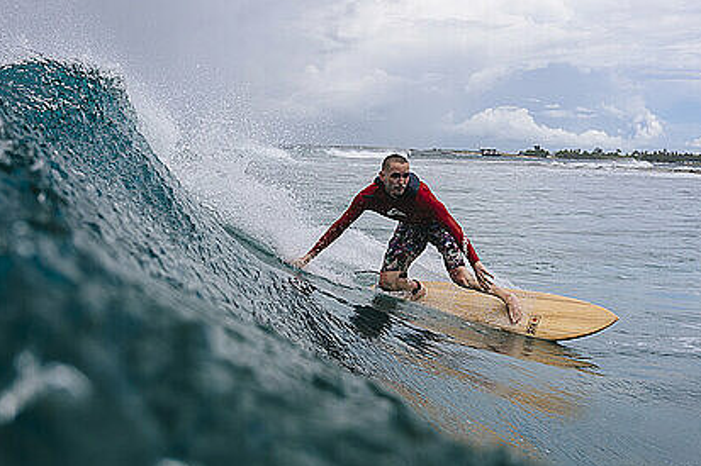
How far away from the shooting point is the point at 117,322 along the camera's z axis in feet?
3.78

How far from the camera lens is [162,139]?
7.98 m

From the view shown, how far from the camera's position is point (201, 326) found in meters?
1.29

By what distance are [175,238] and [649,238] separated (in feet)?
40.0

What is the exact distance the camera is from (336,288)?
6073 mm

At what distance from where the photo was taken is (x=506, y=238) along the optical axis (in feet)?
41.7

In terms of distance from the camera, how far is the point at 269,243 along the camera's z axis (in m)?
7.69

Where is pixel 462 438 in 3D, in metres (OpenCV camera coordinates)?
(0.54, 0.98, 3.09)

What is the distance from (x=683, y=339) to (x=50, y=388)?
6414 mm

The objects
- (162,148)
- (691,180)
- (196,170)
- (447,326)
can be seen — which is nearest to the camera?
(447,326)

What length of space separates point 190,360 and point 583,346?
5.44 meters

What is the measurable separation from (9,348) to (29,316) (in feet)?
0.20

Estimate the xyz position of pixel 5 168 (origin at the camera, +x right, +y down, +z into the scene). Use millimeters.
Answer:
(-763, -146, 1504)

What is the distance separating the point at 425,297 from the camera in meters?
6.64

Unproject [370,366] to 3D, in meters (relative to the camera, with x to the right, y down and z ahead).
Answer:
(0.13, 0.80, 3.92)

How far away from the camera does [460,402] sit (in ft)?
12.4

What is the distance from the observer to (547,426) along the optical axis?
12.3 ft

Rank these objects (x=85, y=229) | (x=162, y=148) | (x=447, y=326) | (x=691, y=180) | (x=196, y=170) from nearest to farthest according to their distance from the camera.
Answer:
(x=85, y=229), (x=447, y=326), (x=162, y=148), (x=196, y=170), (x=691, y=180)

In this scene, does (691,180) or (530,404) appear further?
(691,180)

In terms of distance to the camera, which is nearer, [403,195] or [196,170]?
[403,195]

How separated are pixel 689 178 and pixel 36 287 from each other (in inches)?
1640

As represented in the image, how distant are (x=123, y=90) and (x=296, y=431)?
4.75 metres

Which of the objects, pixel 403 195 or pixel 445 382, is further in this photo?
pixel 403 195
